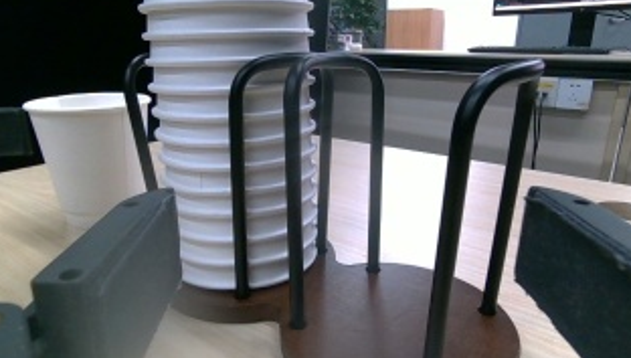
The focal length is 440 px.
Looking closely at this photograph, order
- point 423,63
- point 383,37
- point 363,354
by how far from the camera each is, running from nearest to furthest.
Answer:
point 363,354 → point 423,63 → point 383,37

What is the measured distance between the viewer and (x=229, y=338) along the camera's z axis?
0.210 m

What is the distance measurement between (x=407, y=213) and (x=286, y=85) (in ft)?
0.730

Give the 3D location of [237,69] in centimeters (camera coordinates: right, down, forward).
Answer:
(-3.5, -4.9, 19.9)

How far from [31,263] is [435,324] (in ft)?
0.863

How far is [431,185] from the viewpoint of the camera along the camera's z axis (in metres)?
0.437

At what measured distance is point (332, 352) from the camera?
0.604ft

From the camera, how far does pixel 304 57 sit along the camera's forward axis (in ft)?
0.595

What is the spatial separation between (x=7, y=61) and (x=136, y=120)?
40.68 inches

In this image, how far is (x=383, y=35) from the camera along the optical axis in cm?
460.0

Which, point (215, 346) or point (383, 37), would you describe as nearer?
point (215, 346)

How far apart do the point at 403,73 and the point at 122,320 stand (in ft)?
5.240

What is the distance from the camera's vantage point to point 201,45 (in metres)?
0.194

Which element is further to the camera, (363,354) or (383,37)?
(383,37)

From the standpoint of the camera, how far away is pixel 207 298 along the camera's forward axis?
0.224m

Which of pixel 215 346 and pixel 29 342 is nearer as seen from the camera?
pixel 29 342

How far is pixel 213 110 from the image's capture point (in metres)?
0.201

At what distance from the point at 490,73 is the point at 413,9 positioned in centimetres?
451.7

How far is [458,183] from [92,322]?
0.103 m

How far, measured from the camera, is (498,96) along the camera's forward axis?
1.430m

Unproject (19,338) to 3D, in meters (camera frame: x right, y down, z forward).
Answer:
(-0.040, 0.022, 0.058)

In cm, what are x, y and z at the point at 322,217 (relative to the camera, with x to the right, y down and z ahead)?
(0.4, 2.3, 26.1)

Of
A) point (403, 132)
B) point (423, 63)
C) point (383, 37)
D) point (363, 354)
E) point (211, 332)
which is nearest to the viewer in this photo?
point (363, 354)
